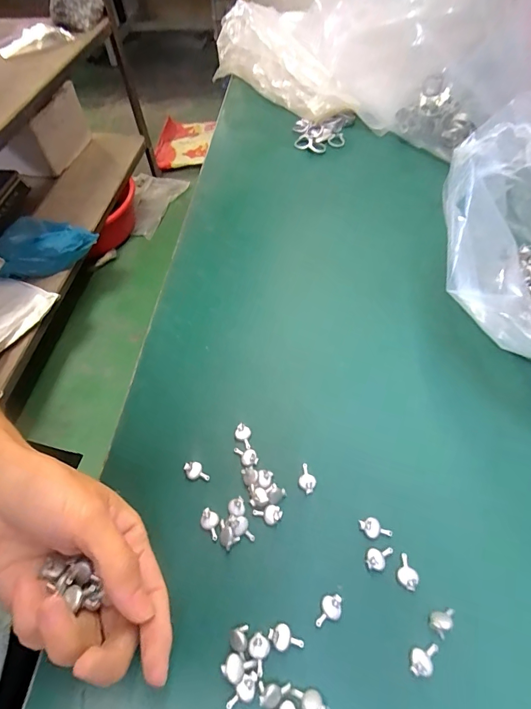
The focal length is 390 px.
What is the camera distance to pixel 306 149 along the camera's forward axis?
1.542 feet

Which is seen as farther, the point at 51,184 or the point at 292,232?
the point at 51,184

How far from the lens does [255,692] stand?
0.198 metres

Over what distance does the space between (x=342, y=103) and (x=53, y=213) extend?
1.228m

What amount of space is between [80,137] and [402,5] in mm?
1403

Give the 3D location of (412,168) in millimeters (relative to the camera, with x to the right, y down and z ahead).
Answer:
(162, -208, 431)

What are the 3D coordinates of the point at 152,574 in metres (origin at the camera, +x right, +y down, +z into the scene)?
(-0.059, 0.113, 0.205)

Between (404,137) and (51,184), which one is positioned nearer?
(404,137)

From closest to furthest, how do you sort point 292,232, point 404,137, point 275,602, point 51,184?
1. point 275,602
2. point 292,232
3. point 404,137
4. point 51,184

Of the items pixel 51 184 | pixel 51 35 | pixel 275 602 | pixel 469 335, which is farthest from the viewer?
pixel 51 184

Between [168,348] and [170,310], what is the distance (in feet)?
0.131

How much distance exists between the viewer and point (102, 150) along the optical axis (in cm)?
143.2

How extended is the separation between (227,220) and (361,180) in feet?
0.520

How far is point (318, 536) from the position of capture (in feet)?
0.782

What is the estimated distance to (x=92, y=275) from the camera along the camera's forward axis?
136.7 cm

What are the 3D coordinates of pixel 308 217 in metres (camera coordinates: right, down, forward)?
(0.045, -0.147, 0.412)

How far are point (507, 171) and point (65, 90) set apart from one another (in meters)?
1.678

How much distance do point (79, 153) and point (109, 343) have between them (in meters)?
0.804

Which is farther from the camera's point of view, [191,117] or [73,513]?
[191,117]

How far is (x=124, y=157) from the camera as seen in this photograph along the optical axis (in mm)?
1452

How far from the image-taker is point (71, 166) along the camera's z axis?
1.398 metres

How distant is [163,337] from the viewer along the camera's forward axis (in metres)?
0.321

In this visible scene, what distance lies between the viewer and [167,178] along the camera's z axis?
166.1 cm
